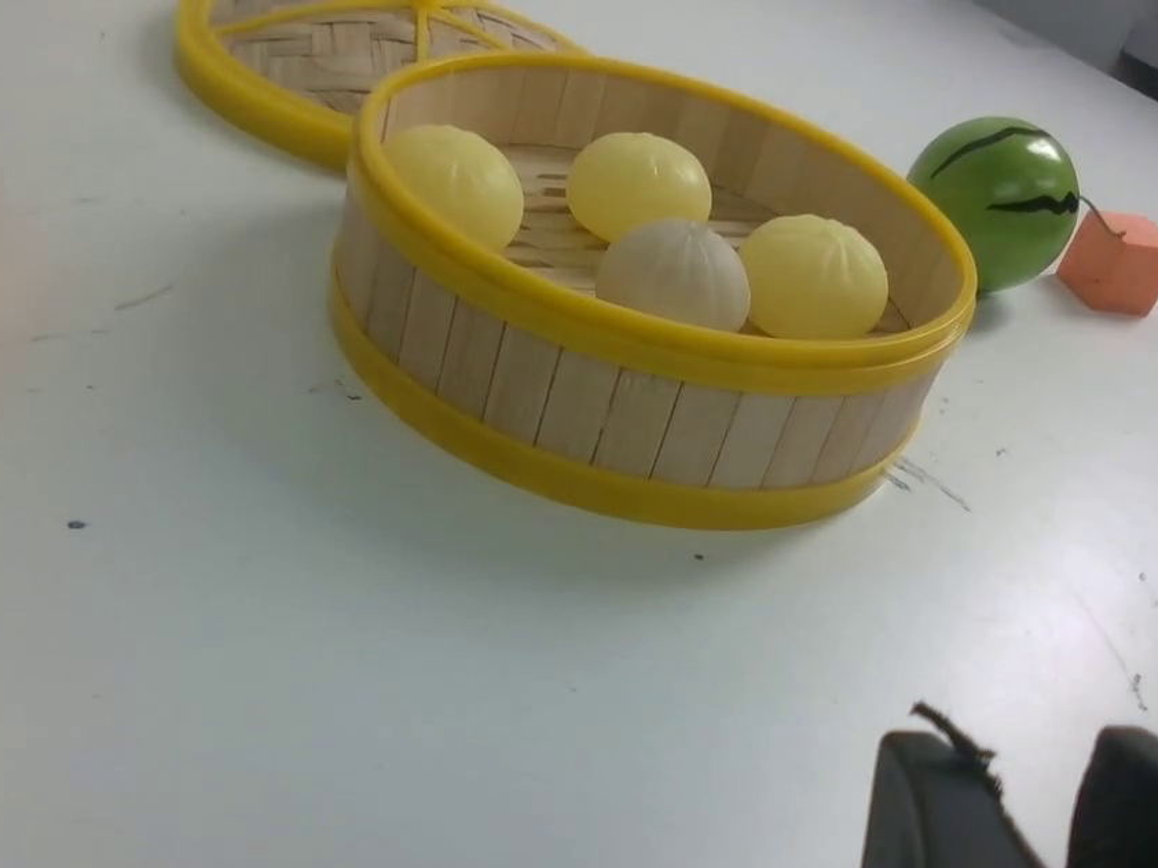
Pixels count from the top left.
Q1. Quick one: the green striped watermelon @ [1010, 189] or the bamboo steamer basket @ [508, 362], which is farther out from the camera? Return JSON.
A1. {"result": "green striped watermelon"}

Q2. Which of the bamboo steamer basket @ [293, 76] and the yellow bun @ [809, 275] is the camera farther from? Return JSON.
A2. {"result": "bamboo steamer basket"}

